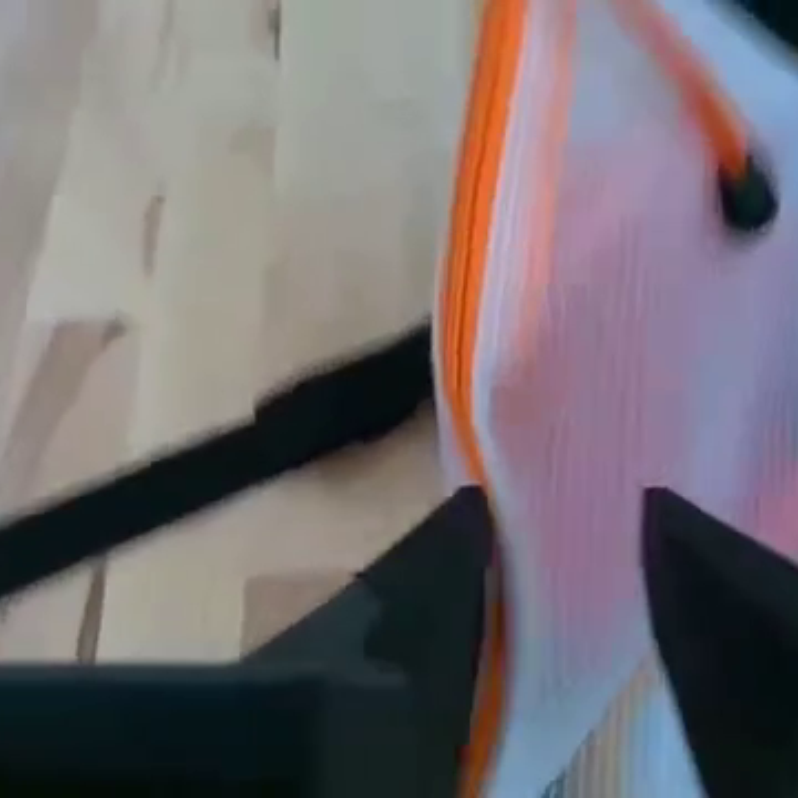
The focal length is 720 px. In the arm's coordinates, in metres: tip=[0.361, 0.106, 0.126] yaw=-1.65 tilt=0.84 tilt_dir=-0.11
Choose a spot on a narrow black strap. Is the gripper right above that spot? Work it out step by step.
Narrow black strap: pixel (335, 411)
Where the gripper would land: (519, 649)
Gap right in the picture ≈ -0.062 m
Gap up in the picture ≈ 0.073 m
Picture right, in the arm's axes = (cos(yaw), sin(yaw)) = (cos(-1.65), sin(-1.65)) = (-0.079, -0.997)
Picture up, in the arm's axes = (-sin(yaw), cos(yaw)) = (0.997, -0.079)
Move = gap right * picture right + gap up * picture up = -0.062 * (-0.079, -0.997) + 0.073 * (0.997, -0.079) = (0.078, 0.056) m
Target = tip + move = (0.361, 0.106) + (0.078, 0.056) = (0.439, 0.162) m
Distance to move = sqrt(0.078^2 + 0.056^2) = 0.096 m
Lined up (within 0.02 m)? 0.096 >= 0.02, so no
